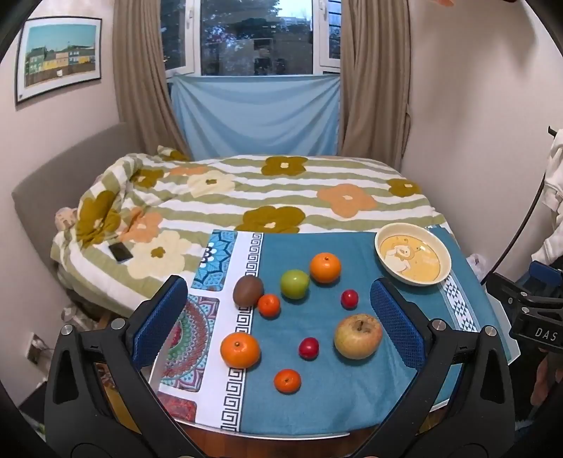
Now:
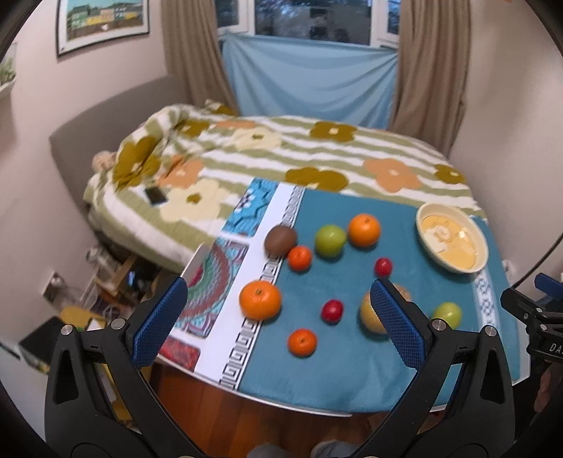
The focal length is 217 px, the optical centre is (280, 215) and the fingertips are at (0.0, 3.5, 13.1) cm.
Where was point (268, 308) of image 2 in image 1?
[249, 356]
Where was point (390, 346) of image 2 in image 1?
[371, 367]
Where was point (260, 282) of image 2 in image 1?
[236, 333]
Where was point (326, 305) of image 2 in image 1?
[301, 344]
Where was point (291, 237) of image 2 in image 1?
[257, 287]
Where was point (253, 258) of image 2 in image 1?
[226, 312]
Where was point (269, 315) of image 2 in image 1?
[251, 362]
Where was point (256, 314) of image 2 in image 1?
[239, 363]
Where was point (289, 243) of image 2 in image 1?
[256, 292]
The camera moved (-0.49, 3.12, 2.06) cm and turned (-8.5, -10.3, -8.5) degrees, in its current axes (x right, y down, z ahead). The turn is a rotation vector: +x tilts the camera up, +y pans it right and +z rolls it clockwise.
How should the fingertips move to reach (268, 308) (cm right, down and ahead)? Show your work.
Same point in image 1: (249, 356)
Lens distortion: too large to triangulate
Depth: about 26.0 cm
Right of the camera: about -1.5 cm
Down from the camera: about 11.8 cm
Offset = (right, down, depth) - fingertips = (-1.5, 11.8, 26.0) - (0.0, 3.5, 13.1) = (-1.5, 8.3, 12.9) cm
Would the fingertips close on that exact spot? no
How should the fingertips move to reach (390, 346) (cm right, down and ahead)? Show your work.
Same point in image 1: (371, 367)
Lens distortion: too large to triangulate
Depth: about 23.8 cm
Right of the camera: about 15.7 cm
Down from the camera: about 18.5 cm
Offset = (right, down, depth) - fingertips = (15.7, 18.5, 23.8) - (0.0, 3.5, 13.1) = (15.7, 15.0, 10.7) cm
Would the fingertips close on that exact spot? no
